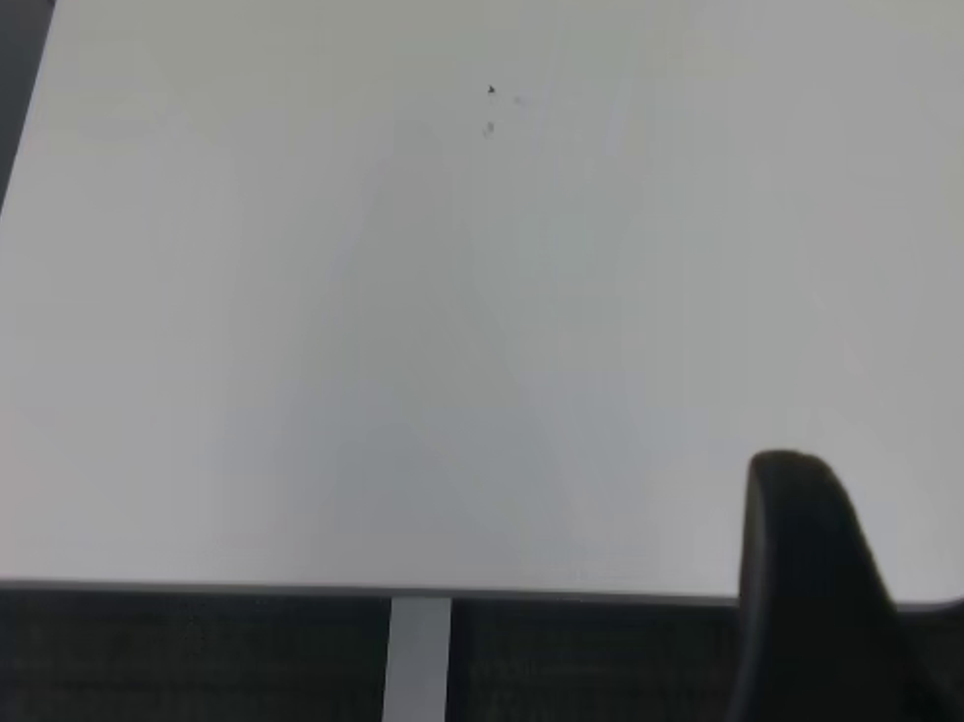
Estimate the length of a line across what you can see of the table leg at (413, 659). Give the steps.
Actual size ≈ 5.8 cm
Endpoints: (388, 658), (447, 662)
Size in the image = √((447 − 388)² + (662 − 658)²) = 59 px
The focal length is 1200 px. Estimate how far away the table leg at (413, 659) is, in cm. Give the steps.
Distance = focal length × actual size ÷ size in the image = 1200 × 5.8 ÷ 59 = 118.0 cm
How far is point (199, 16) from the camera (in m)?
0.591
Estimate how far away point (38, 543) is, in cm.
48.0
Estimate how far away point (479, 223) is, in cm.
53.9
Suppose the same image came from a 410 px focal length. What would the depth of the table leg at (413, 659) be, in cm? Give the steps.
Distance = focal length × actual size ÷ size in the image = 410 × 5.8 ÷ 59 = 40.3 cm
